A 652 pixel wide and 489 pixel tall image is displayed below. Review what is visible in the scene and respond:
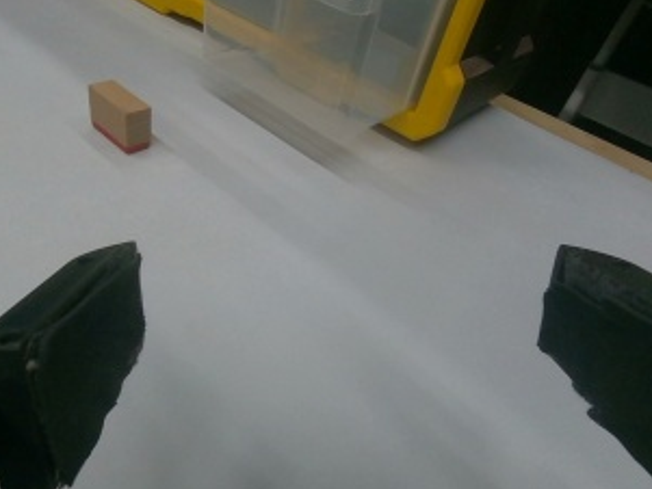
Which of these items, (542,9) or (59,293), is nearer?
(59,293)

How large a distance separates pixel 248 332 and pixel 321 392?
0.116 ft

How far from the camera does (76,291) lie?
6.8 centimetres

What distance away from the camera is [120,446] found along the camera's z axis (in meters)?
0.134

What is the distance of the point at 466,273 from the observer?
0.761 ft

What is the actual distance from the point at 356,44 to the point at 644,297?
17.6cm

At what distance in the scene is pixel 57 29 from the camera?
0.333 m

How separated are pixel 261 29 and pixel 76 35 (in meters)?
0.177

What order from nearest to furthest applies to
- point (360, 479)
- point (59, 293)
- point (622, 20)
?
point (59, 293) → point (360, 479) → point (622, 20)

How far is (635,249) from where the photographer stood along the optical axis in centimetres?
28.3

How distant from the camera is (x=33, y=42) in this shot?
1.014ft

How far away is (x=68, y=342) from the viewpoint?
0.063 metres

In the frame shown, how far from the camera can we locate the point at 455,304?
0.701 ft

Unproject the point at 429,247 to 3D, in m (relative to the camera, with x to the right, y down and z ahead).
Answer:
(0.052, 0.002, 0.240)

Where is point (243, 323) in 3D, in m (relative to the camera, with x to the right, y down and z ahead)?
(-0.032, 0.030, 0.178)

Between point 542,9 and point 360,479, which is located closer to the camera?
point 360,479

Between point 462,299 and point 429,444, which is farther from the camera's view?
point 462,299

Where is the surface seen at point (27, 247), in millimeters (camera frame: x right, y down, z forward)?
(-120, 1, 180)

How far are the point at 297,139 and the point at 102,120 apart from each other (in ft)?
0.368

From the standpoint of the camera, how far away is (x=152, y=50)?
34.2 centimetres

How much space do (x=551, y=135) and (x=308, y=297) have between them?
0.284 meters

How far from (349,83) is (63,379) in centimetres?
19.8

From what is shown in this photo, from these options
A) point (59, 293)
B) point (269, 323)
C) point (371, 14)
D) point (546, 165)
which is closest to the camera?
point (59, 293)
